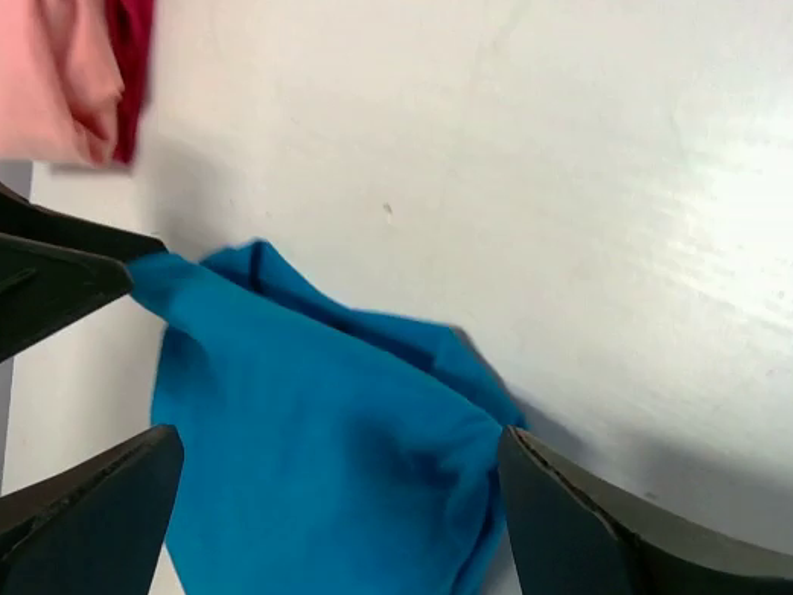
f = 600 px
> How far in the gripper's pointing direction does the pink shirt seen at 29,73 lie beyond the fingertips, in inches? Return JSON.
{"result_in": 12.2}
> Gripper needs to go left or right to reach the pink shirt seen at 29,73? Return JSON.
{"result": "left"}
